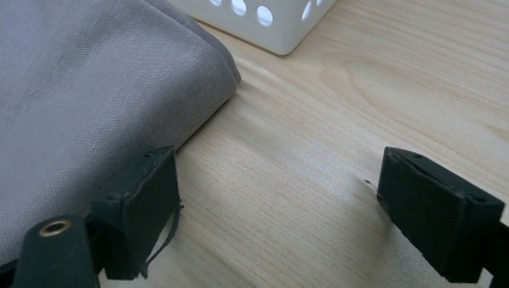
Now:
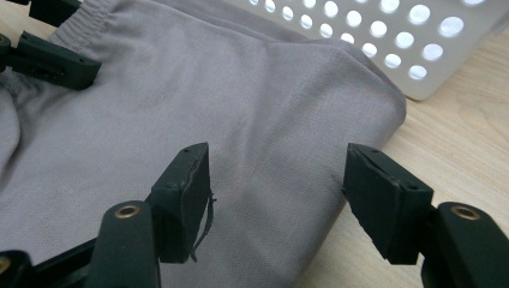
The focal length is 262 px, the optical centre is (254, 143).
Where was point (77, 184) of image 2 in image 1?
out of view
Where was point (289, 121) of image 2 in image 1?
[48, 82]
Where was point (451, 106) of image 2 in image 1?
[314, 67]
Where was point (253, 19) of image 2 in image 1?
out of view
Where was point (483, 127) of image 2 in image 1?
[345, 90]
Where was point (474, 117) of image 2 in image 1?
[338, 78]
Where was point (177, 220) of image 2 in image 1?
on the gripper
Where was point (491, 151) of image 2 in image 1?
[350, 117]
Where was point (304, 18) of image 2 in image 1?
out of view
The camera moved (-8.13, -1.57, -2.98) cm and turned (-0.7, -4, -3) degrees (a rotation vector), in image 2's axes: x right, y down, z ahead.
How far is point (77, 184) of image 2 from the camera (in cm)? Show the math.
In image 1: out of view, so can't triangulate
Depth ≈ 13.2 cm
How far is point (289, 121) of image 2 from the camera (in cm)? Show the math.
In image 1: (48, 82)
Lens distortion: small
Without the rotation = (48, 82) rotated by (0.7, 4, 3) degrees = (79, 72)
Parallax in x = 79 − 289 = -210 px
Pixels from centre = 79 − 254 = -175 px
Depth = (focal length × move right − pixels from centre × move ahead) / parallax = (262 × (-8.13) − (-175) × (-2.98)) / (-210) = (-2130.06 − 521.5) / (-210) = -2651.56 / (-210) = 12.6 cm
